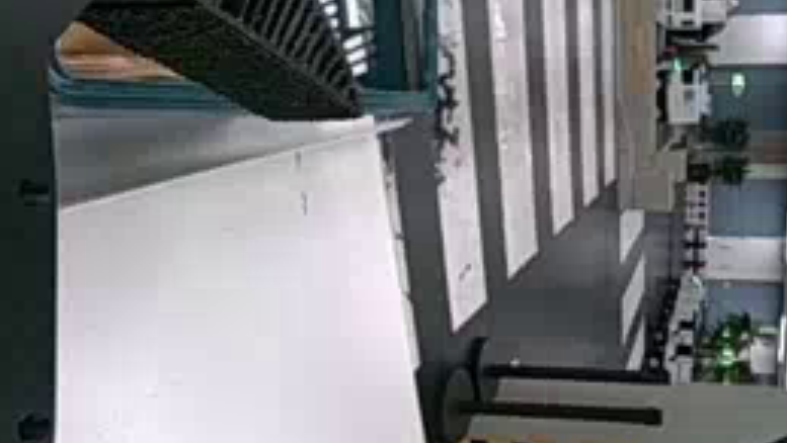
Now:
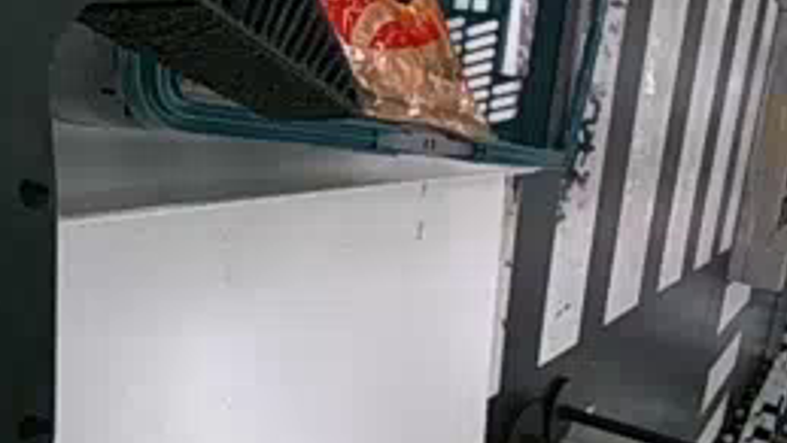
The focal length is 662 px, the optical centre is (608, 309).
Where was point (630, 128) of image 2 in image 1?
[489, 78]
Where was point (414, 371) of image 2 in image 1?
[333, 340]
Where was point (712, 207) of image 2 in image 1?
[589, 142]
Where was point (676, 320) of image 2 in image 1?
[578, 259]
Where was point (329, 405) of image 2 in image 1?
[258, 384]
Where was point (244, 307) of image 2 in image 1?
[149, 303]
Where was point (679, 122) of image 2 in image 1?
[537, 63]
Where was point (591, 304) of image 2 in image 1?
[491, 261]
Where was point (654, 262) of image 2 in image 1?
[544, 206]
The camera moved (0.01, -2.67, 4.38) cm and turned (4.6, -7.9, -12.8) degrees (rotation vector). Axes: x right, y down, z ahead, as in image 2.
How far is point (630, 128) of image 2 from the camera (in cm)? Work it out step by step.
Same point in image 1: (489, 78)
Lens distortion: small
With the camera's turn undone = (489, 78) rotated by (-4.6, 7.9, 12.8) degrees = (629, 128)
Parallax in x = 629 - 630 = -1 px, too small to triangulate
Depth by eye ~ 310.7 cm
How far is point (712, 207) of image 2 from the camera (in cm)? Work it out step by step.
Same point in image 1: (589, 142)
Lens distortion: small
With the camera's turn undone = (589, 142) rotated by (-4.6, 7.9, 12.8) degrees = (711, 206)
Parallax in x = 711 - 712 = -1 px, too small to triangulate
Depth by eye ~ 526.1 cm
